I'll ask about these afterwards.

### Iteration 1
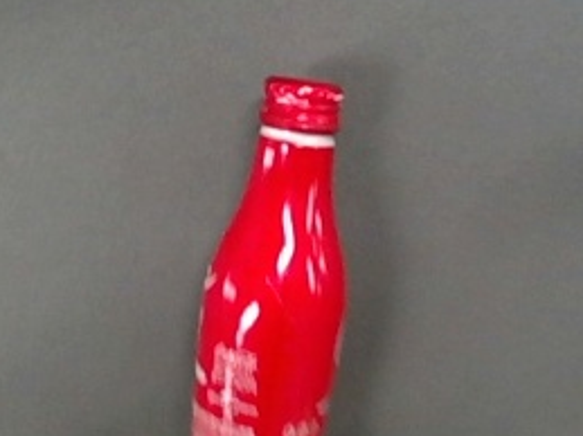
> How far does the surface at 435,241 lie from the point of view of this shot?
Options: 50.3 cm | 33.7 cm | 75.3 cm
33.7 cm

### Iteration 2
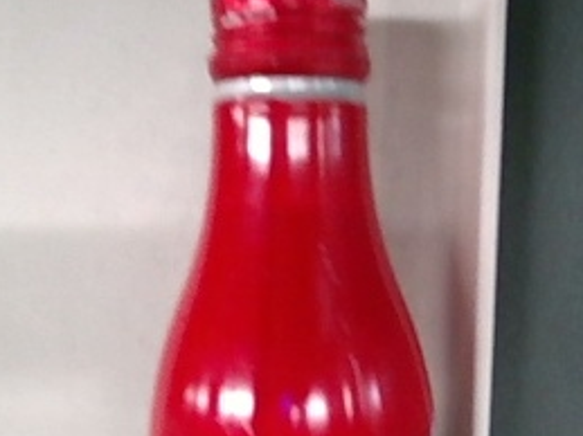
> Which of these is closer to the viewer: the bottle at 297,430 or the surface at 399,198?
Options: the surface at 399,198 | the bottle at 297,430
the bottle at 297,430
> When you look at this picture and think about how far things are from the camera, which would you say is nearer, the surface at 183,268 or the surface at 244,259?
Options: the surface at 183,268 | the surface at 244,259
the surface at 244,259
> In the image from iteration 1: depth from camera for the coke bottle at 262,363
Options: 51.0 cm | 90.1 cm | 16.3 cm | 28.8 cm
28.8 cm
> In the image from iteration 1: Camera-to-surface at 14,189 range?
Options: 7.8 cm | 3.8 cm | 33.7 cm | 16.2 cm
33.7 cm
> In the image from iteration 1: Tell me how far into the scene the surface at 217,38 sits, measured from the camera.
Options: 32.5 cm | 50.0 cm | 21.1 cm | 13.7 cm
32.5 cm
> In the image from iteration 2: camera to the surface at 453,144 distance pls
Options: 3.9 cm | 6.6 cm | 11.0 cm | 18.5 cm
18.5 cm
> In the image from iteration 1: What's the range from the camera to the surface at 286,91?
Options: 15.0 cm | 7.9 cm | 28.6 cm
28.6 cm
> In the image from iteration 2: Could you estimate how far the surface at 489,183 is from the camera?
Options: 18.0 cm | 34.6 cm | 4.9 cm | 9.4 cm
18.0 cm
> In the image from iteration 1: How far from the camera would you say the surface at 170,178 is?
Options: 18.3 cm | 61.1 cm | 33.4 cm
33.4 cm
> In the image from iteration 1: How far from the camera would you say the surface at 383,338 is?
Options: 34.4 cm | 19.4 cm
34.4 cm
